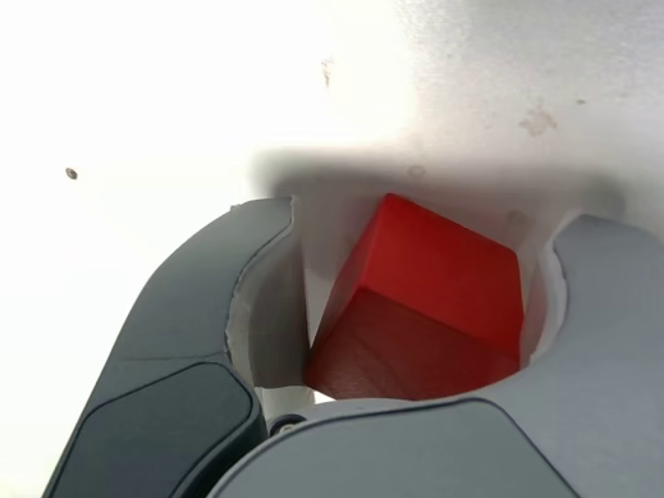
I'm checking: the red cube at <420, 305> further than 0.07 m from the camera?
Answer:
yes
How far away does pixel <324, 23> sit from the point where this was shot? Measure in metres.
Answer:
Roughly 0.113 m from the viewpoint.
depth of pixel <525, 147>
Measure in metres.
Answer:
Close to 0.120 m.
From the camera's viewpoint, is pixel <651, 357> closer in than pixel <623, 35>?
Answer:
yes
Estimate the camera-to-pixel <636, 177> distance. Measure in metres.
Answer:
Close to 0.118 m.
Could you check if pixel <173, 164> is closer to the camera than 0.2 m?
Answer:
yes
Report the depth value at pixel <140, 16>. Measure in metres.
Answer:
0.121 m, roughly.
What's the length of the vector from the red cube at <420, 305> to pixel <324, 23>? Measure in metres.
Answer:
My estimate is 0.067 m.
